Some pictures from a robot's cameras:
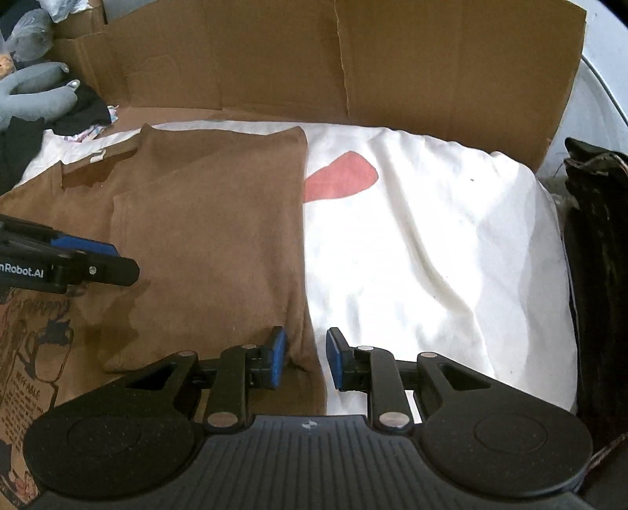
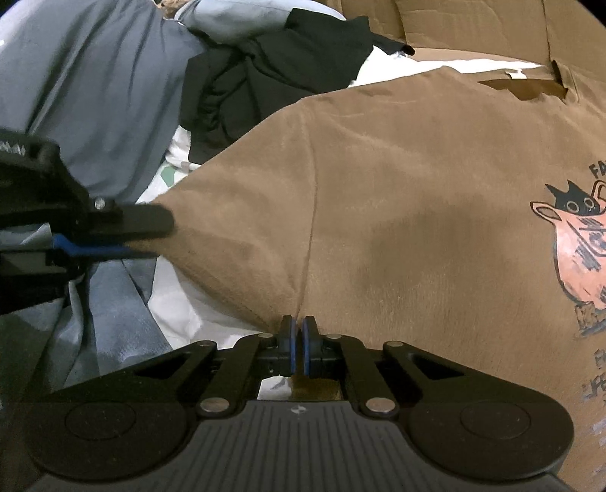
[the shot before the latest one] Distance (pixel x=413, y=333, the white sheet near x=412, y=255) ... 57 mm.
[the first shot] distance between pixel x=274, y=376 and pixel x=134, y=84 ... 657 mm.
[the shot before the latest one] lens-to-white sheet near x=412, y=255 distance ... 186 mm.
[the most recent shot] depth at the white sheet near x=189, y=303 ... 192 mm.
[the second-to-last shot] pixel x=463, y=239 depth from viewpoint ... 189 mm.
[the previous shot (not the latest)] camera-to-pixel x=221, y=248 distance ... 191 mm.
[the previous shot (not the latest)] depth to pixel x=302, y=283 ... 176 mm.
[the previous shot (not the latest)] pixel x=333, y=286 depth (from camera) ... 181 mm.
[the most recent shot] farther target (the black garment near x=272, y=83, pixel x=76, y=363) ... The black garment near x=272, y=83.
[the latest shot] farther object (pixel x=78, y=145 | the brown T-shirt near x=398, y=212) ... Pixel x=78, y=145.
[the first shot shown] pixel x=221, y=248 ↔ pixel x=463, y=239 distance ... 172 mm.
